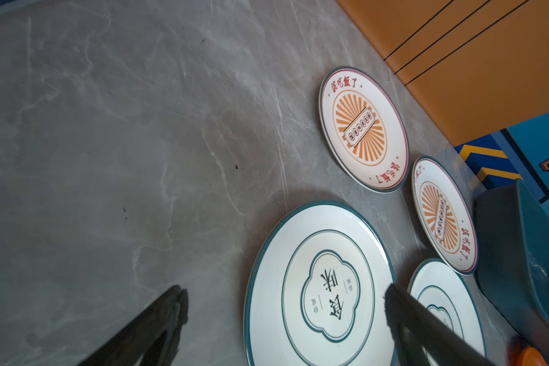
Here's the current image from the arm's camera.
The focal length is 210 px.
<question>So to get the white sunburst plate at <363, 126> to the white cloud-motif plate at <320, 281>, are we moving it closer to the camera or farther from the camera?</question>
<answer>Closer.</answer>
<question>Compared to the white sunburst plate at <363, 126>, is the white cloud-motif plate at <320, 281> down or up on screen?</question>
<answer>Down.</answer>
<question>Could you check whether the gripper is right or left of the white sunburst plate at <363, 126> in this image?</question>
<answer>Left.</answer>
